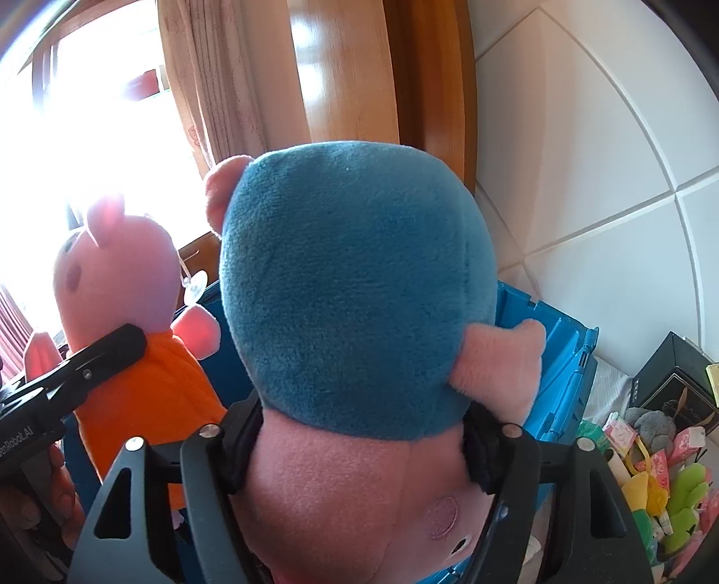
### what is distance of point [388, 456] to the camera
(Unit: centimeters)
~6.7 centimeters

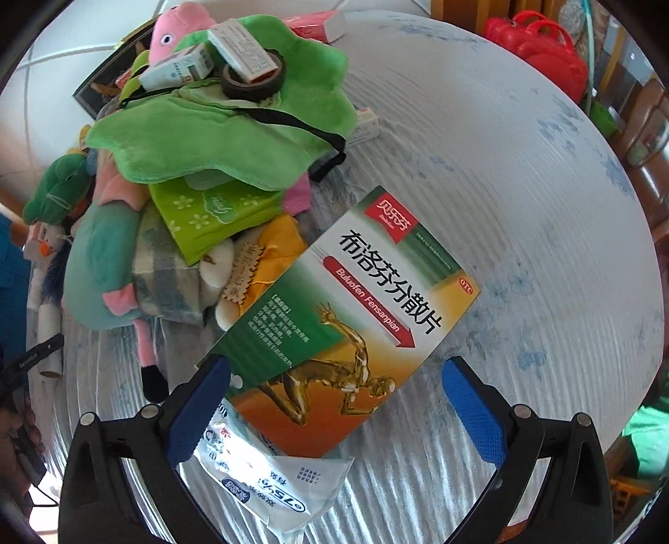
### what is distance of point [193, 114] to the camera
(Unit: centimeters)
~11.9 centimeters

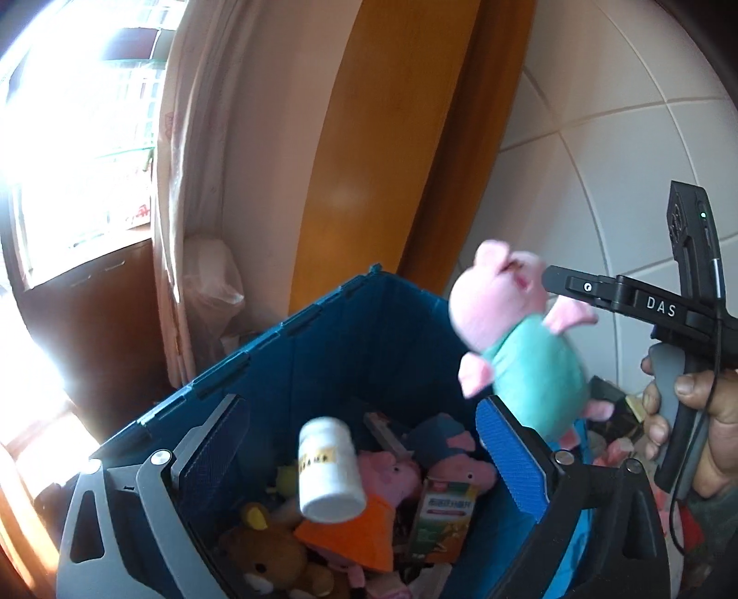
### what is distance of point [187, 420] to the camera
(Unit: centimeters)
~18.9 centimeters

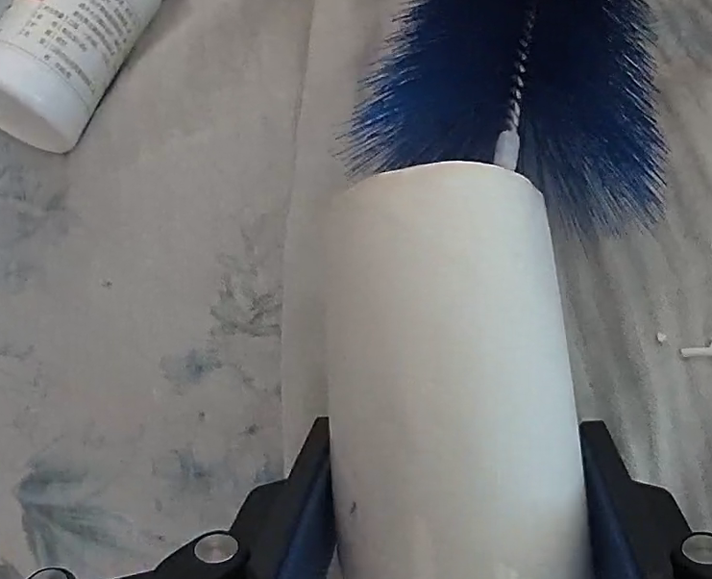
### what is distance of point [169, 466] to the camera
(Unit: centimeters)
~13.7 centimeters

